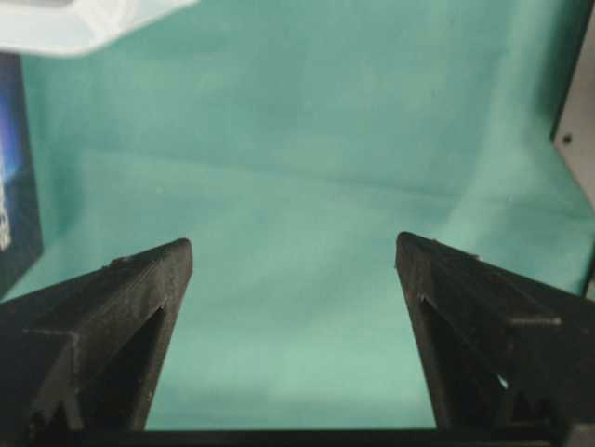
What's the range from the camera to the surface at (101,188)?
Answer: 39.1 centimeters.
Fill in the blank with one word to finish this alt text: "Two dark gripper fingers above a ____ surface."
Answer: Green
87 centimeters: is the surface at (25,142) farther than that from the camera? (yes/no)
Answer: No.
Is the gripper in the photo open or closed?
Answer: It is open
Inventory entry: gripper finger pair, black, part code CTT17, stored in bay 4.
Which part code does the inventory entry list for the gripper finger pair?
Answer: The part code listed is CTT17.
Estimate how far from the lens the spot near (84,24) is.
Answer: 18.8 centimeters.
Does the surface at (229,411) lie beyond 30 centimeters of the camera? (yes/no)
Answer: Yes.
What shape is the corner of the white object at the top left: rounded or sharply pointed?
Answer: Rounded
